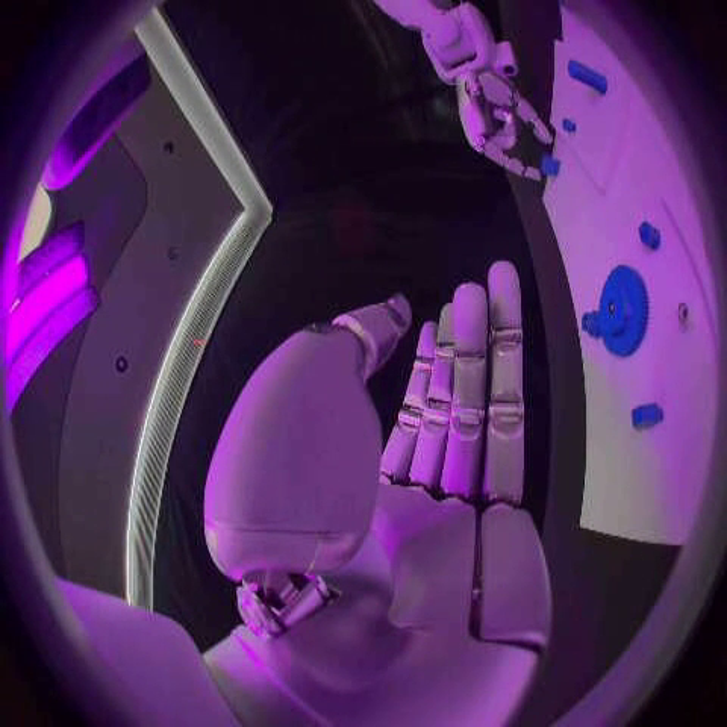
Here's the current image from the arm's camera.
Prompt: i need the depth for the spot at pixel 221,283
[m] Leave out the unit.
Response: 1.050

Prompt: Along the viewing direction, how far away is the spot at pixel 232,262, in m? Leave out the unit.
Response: 1.127

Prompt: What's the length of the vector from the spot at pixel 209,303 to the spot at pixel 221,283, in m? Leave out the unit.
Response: 0.138

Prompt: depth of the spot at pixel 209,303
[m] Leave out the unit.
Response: 0.976

